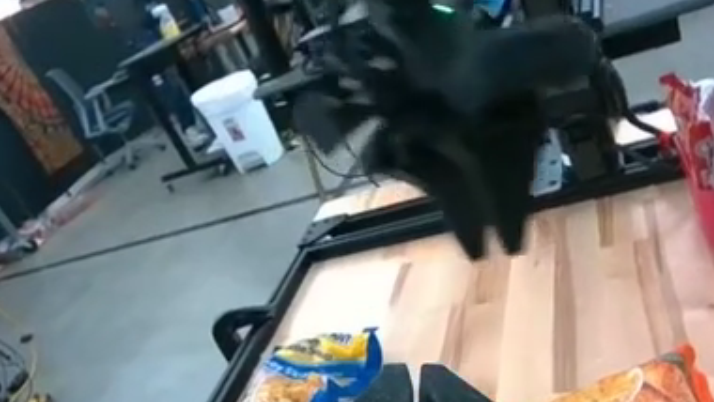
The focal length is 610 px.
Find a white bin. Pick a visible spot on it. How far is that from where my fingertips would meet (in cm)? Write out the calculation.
Where the fingertips would meet: pixel (415, 390), depth ≈ 11.0 cm
White bin: pixel (233, 111), depth ≈ 413.9 cm
Forward = object depth - fingertip depth = 413.9 - 11.0 = 402.9 cm
Right of the fingertips ≈ -86.0 cm
Down from the fingertips ≈ -119.1 cm
Straight-line distance = sqrt(forward^2 + right^2 + down^2) = sqrt(402.9^2 + (-86.0)^2 + (-119.1)^2) = 428.8 cm
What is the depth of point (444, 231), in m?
0.724
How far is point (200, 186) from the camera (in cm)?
455.6
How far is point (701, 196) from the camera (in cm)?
48.0
